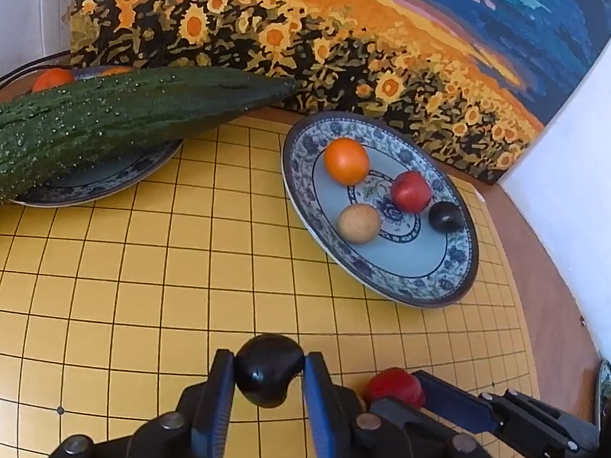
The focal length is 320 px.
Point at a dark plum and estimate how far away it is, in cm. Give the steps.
Position in the image: (268, 376)
Opposite edges: (247, 400), (283, 335)
Apparent size = sqrt((283 - 247)**2 + (400 - 335)**2) = 74 px
True size ~ 2.8 cm
Depth = focal length * true size / apparent size = 320 * 2.8 / 74 = 12.1 cm
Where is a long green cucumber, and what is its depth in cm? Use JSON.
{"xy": [70, 140], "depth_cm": 12.4}
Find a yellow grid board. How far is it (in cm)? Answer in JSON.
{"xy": [123, 313], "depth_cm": 14.5}
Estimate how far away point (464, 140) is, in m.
0.278
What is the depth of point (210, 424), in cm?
7.8
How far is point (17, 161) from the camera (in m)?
0.111
